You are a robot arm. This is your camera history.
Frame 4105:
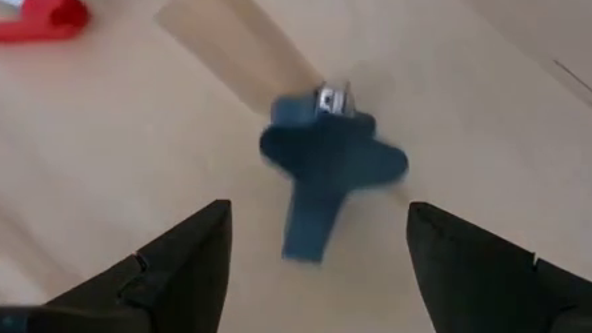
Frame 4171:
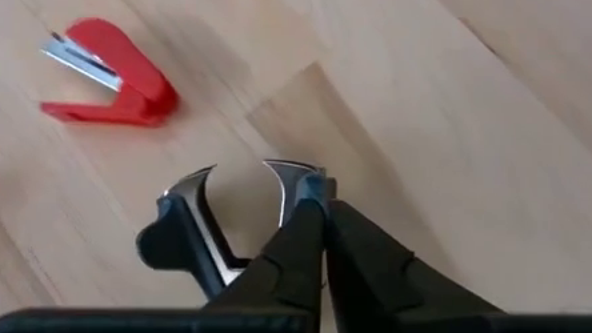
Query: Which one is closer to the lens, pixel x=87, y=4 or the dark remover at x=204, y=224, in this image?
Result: the dark remover at x=204, y=224
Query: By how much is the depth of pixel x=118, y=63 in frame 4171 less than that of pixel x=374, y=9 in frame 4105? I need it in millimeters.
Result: 28 millimetres
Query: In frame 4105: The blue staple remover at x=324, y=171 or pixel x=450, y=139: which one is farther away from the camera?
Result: pixel x=450, y=139
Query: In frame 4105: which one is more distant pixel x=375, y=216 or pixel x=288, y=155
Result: pixel x=375, y=216
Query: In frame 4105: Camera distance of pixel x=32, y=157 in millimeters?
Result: 150 millimetres
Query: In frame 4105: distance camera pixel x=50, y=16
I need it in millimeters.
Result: 142 millimetres
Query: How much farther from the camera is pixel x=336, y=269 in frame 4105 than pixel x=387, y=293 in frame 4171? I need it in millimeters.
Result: 90 millimetres
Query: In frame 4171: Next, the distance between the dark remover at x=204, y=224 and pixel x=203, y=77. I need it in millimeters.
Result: 57 millimetres
